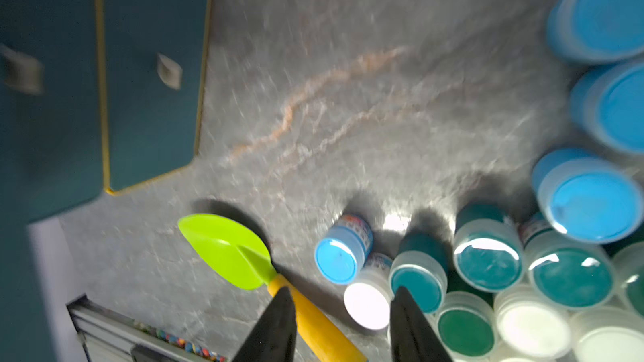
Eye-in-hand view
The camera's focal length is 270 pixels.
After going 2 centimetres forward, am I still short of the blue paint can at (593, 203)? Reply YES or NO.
YES.
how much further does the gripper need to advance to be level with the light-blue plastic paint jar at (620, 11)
2.0 inches.
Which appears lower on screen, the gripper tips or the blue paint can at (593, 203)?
The gripper tips.
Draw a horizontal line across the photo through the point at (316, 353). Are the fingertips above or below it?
Above.
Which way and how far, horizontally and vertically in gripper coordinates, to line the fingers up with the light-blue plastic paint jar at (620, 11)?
4.1 inches right; 3.4 inches up.
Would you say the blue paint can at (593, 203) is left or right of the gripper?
Right.
